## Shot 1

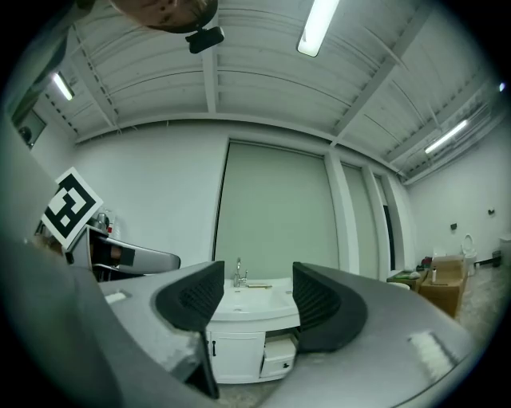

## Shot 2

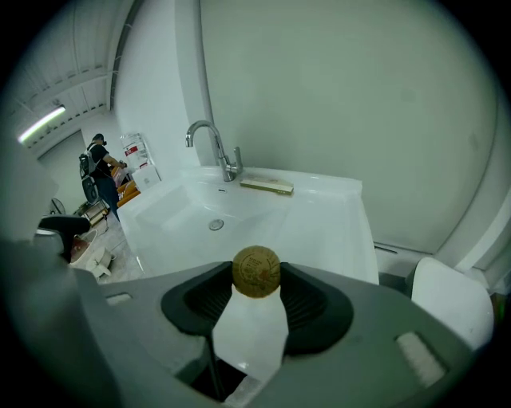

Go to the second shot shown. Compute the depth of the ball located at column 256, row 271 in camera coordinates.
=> 10.2 centimetres.
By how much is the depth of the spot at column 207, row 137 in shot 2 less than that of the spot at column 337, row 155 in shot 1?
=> 101.7 centimetres.
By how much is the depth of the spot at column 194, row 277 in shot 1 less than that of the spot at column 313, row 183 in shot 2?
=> 33.0 centimetres.
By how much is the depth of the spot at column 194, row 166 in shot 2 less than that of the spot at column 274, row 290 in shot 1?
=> 14.4 centimetres.
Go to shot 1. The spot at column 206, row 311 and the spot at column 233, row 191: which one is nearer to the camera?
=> The spot at column 206, row 311.
